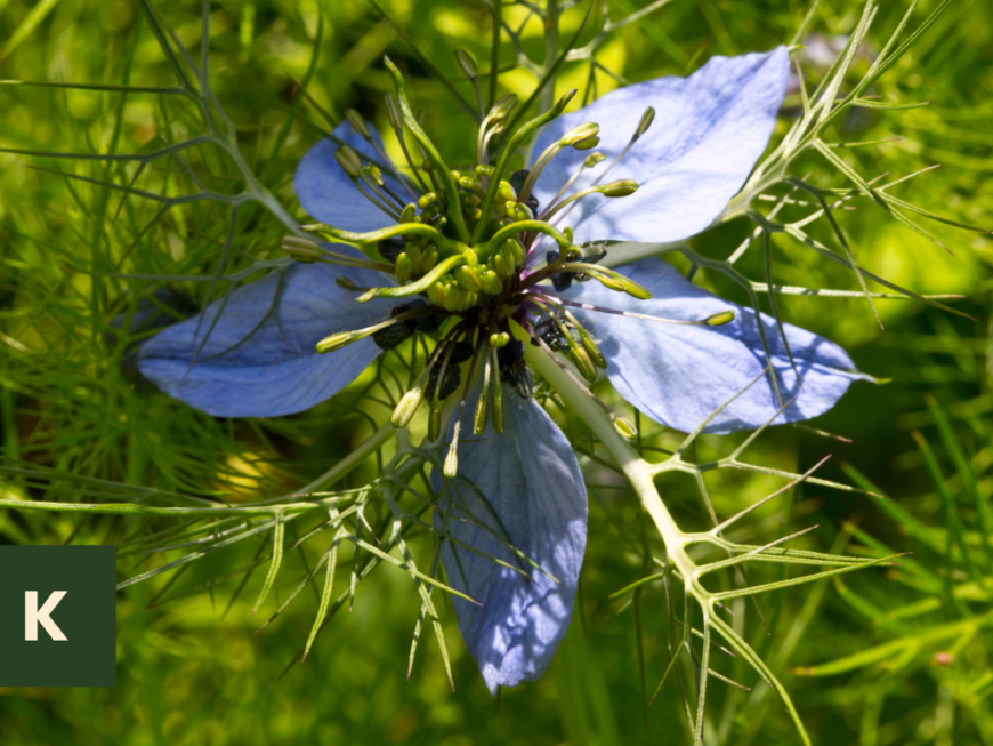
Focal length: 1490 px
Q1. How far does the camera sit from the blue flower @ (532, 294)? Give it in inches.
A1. 3.7 inches

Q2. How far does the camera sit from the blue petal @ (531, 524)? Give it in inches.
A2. 3.6 inches

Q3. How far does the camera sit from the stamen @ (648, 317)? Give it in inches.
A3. 3.6 inches

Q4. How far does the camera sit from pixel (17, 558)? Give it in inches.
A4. 4.1 inches

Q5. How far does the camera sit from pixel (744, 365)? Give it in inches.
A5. 3.6 inches

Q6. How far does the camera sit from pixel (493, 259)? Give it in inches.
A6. 3.6 inches

